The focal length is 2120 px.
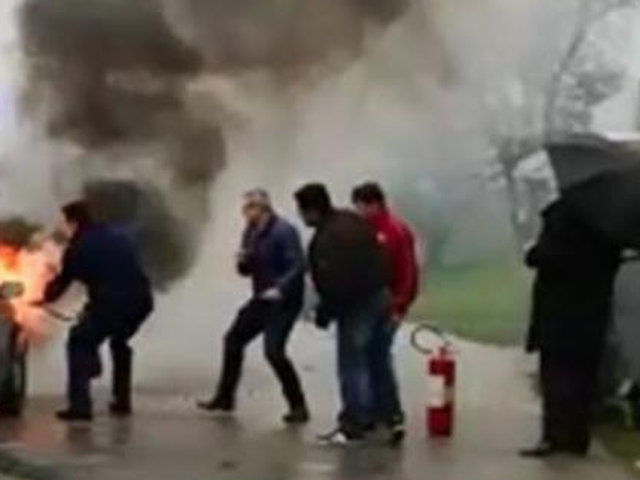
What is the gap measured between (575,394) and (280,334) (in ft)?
9.09

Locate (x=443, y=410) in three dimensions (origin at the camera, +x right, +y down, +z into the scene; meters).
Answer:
(0.83, 1.15, 14.34)

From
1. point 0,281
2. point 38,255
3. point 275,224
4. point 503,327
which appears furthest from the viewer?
point 503,327

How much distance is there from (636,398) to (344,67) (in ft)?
29.3

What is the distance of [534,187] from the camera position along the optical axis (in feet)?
83.6

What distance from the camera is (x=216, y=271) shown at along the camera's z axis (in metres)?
24.5

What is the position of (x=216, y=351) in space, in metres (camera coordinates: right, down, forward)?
(-1.13, 1.22, 23.24)

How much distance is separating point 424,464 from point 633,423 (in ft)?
7.42

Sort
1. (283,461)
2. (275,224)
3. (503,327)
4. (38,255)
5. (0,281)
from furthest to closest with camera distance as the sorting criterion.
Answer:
(503,327) > (38,255) > (0,281) > (275,224) > (283,461)

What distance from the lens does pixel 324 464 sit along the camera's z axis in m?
12.8

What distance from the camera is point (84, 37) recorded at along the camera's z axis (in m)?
22.7

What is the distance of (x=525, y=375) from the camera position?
20117mm

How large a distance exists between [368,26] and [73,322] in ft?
24.3

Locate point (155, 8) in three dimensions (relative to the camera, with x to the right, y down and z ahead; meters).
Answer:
(-1.76, -2.48, 22.70)

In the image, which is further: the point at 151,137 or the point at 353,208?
the point at 151,137

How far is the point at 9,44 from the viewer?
2325 cm

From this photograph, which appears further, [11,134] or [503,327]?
[503,327]

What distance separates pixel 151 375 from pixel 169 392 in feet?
6.29

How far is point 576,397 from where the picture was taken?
13178 millimetres

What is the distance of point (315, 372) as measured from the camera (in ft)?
68.7

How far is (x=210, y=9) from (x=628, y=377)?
9.52 meters

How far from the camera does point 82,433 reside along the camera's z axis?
14.3m

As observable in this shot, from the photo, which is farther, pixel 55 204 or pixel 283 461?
pixel 55 204
